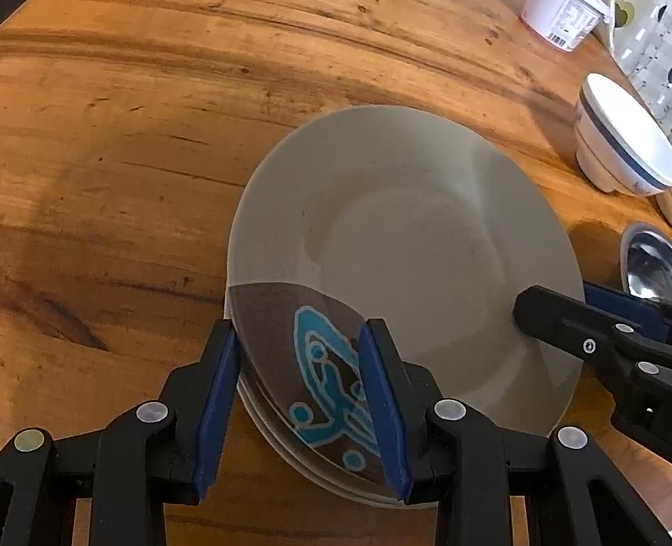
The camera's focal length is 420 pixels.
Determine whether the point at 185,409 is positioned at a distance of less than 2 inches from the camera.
no

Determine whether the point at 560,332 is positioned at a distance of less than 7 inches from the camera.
yes

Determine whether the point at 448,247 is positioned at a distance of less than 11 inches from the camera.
yes

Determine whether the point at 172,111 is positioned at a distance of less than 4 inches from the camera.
no

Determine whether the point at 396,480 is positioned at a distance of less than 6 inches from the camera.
yes

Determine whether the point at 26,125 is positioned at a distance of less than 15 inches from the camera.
yes

